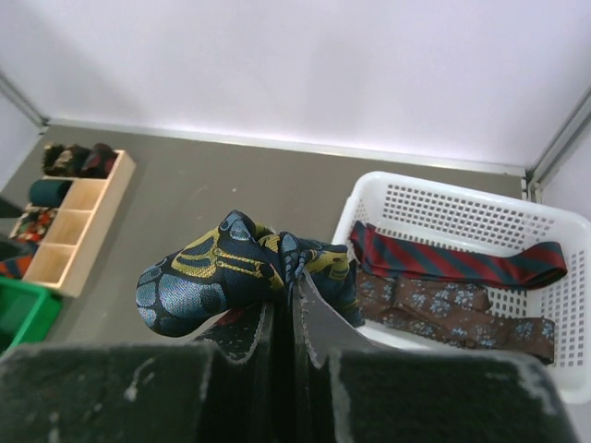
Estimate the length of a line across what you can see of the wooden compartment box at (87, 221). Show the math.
True span ≈ 10.0 cm
Opposite edges: (58, 209), (107, 230)
Apparent span = √((107 − 58)² + (230 − 209)²) = 53 px
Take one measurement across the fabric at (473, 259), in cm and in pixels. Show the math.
True span ≈ 29.5 cm
Opposite edges: (354, 247), (566, 269)
Apparent span = √((566 − 354)² + (269 − 247)²) = 213 px
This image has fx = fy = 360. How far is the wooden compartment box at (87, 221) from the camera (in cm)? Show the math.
Depth = focal length × true span / apparent span = 360 × 10.0 / 53 = 67.9 cm
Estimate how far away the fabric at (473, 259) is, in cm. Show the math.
Depth = focal length × true span / apparent span = 360 × 29.5 / 213 = 49.9 cm
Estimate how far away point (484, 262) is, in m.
0.585
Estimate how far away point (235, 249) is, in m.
0.106
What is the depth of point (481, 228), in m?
0.590
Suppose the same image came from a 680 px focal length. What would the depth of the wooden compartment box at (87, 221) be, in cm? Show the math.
Depth = focal length × true span / apparent span = 680 × 10.0 / 53 = 128.3 cm
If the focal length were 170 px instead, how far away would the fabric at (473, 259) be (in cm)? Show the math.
Depth = focal length × true span / apparent span = 170 × 29.5 / 213 = 23.5 cm
